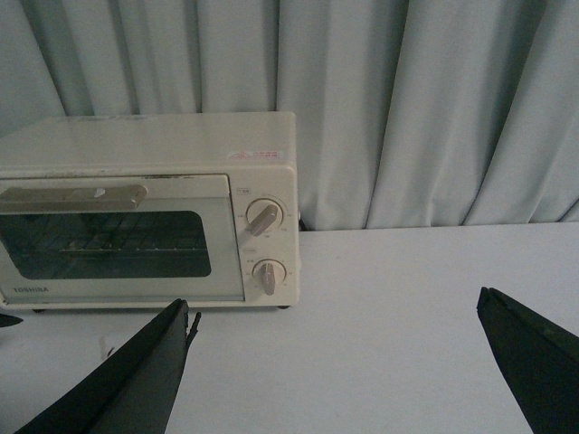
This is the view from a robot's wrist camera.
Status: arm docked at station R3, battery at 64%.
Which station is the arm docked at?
R3
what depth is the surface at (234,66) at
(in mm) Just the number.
463
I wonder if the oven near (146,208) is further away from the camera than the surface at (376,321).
nope
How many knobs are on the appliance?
two
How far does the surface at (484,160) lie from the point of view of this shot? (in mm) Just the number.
541
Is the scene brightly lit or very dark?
brightly lit
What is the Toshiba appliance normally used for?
toasting or baking food
